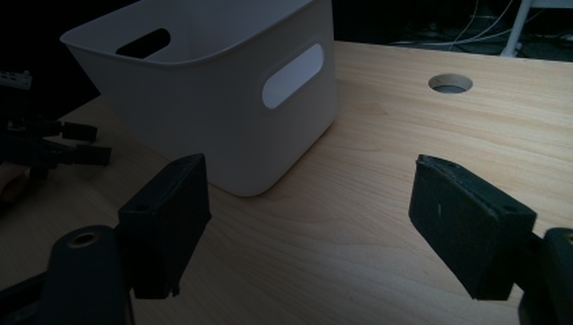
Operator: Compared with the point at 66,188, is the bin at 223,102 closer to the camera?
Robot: yes
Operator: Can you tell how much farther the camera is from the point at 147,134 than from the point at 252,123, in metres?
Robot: roughly 0.094 m
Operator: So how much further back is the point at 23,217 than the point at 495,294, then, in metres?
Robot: roughly 0.269 m
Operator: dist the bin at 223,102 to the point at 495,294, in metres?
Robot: roughly 0.182 m
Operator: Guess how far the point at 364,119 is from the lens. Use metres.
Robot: roughly 0.351 m
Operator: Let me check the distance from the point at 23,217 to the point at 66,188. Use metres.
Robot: roughly 0.051 m
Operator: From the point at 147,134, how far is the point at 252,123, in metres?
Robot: roughly 0.157 m
